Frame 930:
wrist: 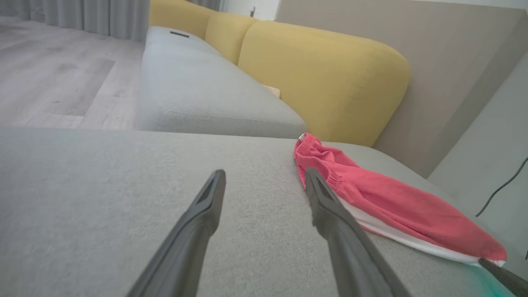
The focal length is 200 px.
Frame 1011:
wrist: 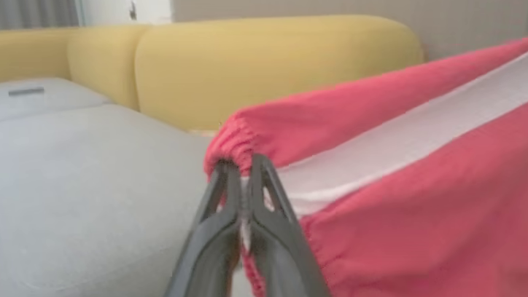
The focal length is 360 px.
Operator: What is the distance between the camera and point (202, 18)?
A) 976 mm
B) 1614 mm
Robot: B) 1614 mm
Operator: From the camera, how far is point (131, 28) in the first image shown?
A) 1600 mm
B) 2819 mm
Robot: B) 2819 mm
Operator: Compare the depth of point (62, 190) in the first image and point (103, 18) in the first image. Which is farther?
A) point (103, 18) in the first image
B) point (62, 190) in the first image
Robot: A) point (103, 18) in the first image
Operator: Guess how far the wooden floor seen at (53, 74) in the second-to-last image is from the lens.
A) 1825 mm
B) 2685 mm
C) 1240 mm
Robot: C) 1240 mm
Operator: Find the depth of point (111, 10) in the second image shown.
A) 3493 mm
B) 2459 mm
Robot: B) 2459 mm
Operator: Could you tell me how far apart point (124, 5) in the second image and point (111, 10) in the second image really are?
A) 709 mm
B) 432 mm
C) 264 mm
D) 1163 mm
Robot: C) 264 mm
